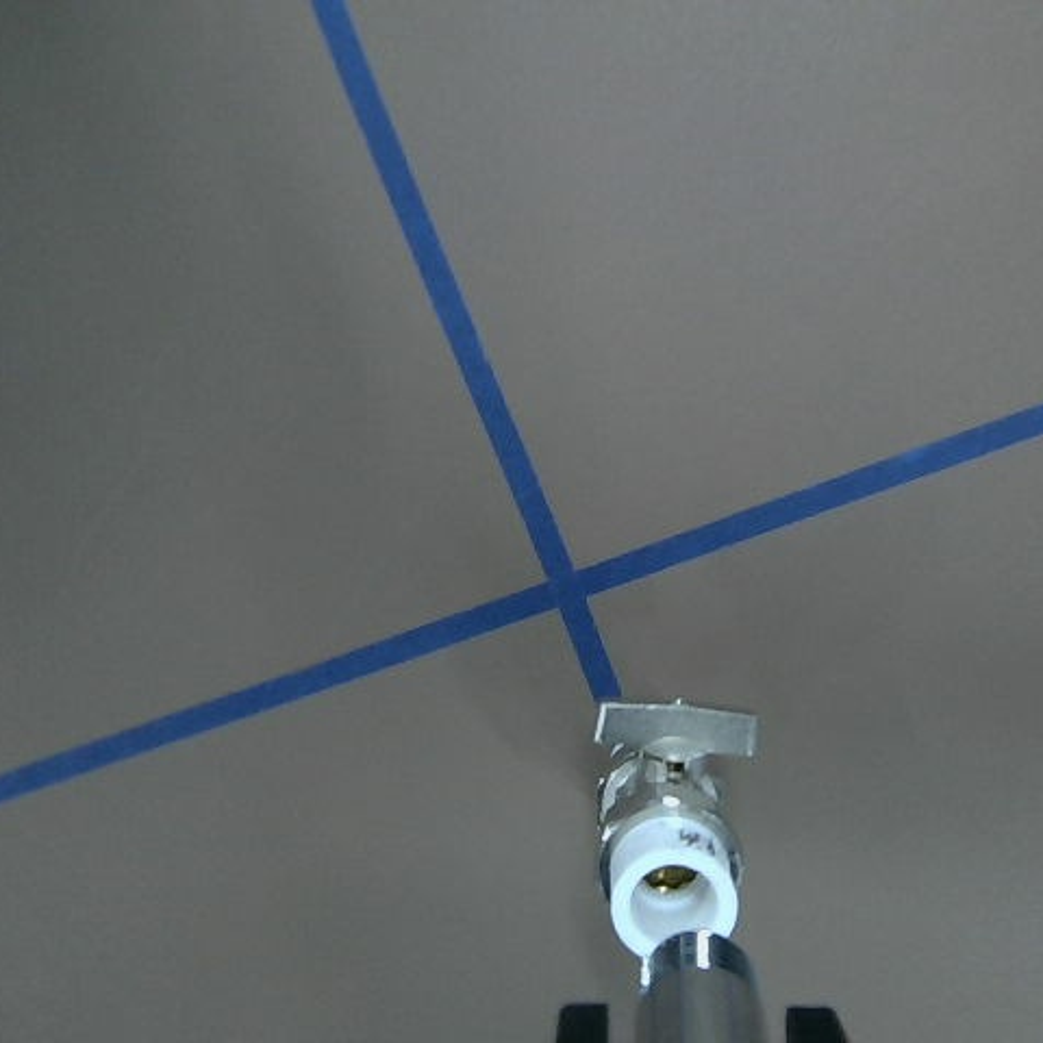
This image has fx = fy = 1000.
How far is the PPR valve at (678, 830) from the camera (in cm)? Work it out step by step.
True span ~ 3.7 cm
Opposite edges: (600, 830), (733, 830)
Apparent span = 733 - 600 = 133 px
Depth = focal length * true span / apparent span = 1000 * 3.7 / 133 = 27.8 cm
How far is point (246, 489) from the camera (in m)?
0.34
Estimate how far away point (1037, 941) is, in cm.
36.5
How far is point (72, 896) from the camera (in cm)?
36.5
